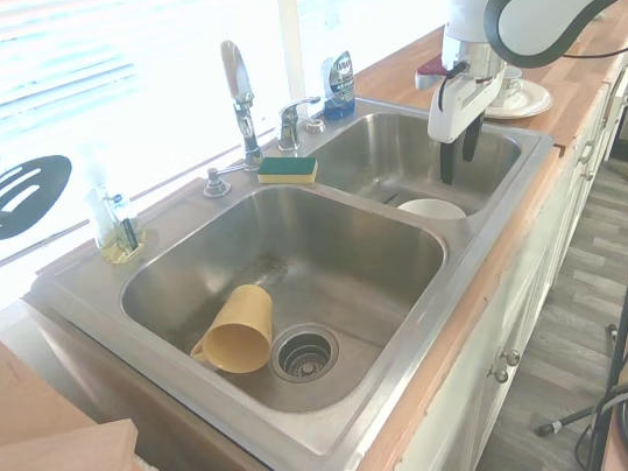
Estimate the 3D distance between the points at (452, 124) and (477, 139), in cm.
15.9
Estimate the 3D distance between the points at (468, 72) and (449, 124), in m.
0.077
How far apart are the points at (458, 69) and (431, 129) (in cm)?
8.7
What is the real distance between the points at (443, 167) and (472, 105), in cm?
10.5
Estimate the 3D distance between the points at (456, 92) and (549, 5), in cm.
16.2
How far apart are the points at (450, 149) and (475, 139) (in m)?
0.102
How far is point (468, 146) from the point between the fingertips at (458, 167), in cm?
4.5
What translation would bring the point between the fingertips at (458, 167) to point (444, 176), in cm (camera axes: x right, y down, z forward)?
-2.9, 1.7, -3.6
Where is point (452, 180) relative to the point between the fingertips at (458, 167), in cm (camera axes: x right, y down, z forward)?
-1.7, 2.2, -4.1
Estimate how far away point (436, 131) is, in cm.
62.3
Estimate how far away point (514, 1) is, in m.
0.474
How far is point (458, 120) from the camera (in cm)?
62.8
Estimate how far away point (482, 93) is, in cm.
68.4
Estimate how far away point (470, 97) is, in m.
0.647
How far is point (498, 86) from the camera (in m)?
0.738
